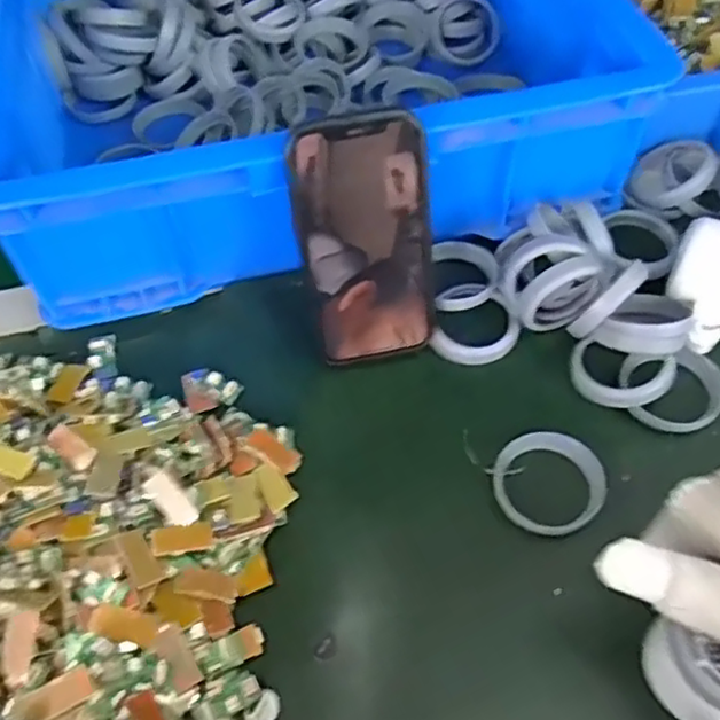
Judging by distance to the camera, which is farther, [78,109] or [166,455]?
[78,109]

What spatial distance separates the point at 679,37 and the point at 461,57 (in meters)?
0.177

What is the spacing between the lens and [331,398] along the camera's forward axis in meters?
0.462

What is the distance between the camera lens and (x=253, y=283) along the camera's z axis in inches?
19.88

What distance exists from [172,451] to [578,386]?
245 mm

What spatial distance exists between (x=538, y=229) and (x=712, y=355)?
0.430 ft

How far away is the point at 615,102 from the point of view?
0.452m

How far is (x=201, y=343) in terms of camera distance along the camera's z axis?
488 mm

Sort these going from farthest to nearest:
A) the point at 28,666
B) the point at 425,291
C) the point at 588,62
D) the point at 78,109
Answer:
the point at 78,109 > the point at 588,62 > the point at 425,291 > the point at 28,666

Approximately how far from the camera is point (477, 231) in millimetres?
515

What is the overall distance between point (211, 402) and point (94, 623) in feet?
0.480

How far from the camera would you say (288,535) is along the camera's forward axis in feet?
1.345

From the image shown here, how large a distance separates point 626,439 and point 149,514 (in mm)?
275

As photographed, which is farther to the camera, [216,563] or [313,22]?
[313,22]

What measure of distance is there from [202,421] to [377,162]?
18.0 centimetres

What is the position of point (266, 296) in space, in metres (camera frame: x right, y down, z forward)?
(-0.063, -0.043, 0.499)

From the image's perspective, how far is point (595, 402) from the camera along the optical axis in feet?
1.471

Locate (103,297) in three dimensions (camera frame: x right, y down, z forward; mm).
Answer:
(-169, -41, 491)

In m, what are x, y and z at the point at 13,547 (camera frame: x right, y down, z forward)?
(-0.178, 0.096, 0.383)

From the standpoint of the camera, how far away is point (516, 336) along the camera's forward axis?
47.2cm

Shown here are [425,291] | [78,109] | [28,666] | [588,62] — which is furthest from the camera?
[78,109]

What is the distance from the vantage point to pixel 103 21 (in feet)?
1.995

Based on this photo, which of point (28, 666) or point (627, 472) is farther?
point (627, 472)
